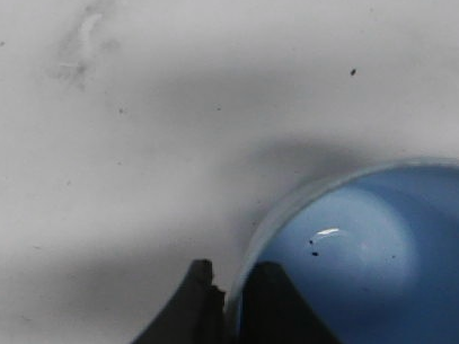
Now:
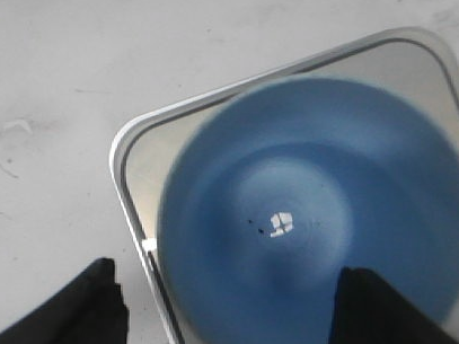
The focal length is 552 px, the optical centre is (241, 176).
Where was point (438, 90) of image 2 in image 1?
out of view
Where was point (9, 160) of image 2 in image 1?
out of view
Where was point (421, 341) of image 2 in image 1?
on the gripper
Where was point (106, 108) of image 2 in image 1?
out of view
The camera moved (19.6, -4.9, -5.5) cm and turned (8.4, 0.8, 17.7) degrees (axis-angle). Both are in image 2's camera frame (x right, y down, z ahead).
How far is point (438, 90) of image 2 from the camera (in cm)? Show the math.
In image 1: out of view, so can't triangulate
Depth ~ 21.6 cm
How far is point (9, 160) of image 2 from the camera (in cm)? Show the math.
In image 1: out of view, so can't triangulate
Depth ~ 24.3 cm
